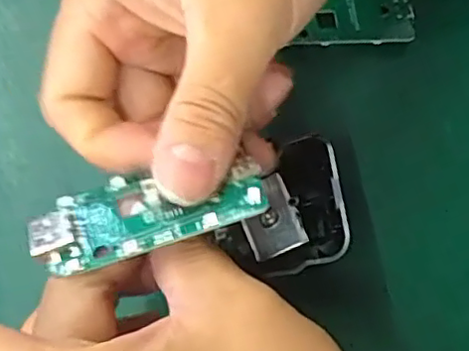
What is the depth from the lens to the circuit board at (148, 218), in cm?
17.0
